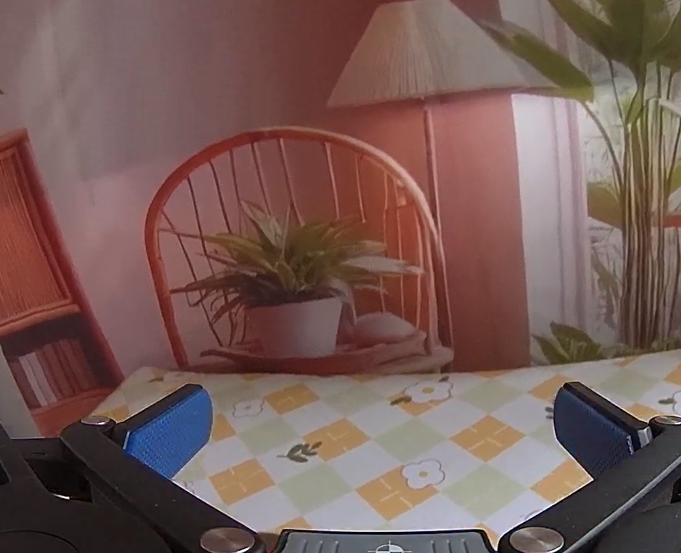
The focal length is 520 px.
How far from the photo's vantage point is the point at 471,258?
69.5 centimetres

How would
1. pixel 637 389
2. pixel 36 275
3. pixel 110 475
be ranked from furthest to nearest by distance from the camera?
pixel 36 275, pixel 637 389, pixel 110 475

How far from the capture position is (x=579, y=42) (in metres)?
0.567

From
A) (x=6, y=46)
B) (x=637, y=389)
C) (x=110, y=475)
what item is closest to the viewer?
(x=110, y=475)

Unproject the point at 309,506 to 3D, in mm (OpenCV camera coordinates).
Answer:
(-32, 216, 461)

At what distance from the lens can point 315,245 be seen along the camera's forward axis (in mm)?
710

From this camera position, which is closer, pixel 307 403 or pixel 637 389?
pixel 637 389

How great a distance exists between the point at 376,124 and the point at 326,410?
35.1cm

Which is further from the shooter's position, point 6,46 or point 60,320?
point 60,320

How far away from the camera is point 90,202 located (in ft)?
2.269

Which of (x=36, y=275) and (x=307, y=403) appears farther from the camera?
(x=36, y=275)

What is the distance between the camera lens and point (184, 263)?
733 mm

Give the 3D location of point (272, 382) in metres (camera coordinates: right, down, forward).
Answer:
(-0.093, 0.143, 0.700)

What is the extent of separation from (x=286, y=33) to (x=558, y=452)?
0.556 meters

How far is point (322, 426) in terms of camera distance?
581 millimetres

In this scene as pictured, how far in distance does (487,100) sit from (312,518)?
51.1cm

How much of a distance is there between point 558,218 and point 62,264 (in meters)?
0.731

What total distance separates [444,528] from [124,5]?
0.699 meters

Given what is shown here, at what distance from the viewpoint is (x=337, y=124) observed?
0.631m

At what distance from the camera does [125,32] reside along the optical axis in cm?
59.4

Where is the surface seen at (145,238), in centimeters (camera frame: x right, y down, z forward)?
(-27.8, -5.3, 71.5)

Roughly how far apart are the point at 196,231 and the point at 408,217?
0.289 metres

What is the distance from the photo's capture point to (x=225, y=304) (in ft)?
2.511
